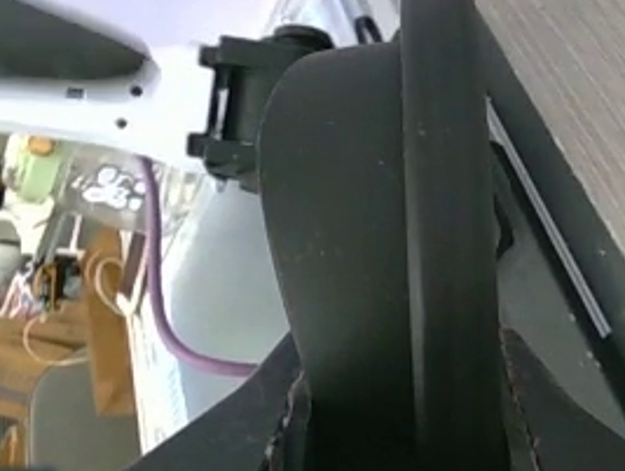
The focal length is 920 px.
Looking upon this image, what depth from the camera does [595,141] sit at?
441 millimetres

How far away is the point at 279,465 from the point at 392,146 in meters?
0.04

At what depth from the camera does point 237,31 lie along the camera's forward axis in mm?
855

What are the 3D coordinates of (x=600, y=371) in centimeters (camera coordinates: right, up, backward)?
(13.4, -6.3, -41.5)

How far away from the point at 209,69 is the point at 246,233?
34.4 centimetres

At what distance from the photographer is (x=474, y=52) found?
0.333 feet

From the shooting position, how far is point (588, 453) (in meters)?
0.09

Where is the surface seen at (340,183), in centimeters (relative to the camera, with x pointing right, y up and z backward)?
(0.3, 0.6, -10.5)

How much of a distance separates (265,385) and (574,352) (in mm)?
350

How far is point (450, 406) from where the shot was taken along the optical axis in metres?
0.09

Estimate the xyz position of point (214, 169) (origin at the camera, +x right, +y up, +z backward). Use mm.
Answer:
(-51, 35, -497)

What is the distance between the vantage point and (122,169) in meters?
0.92

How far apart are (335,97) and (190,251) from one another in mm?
844

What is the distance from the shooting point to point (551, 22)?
0.48 metres

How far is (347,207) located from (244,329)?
2.292 feet

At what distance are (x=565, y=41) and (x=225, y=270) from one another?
1.495 ft

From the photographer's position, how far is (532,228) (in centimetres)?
47.7

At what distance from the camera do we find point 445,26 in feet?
0.34
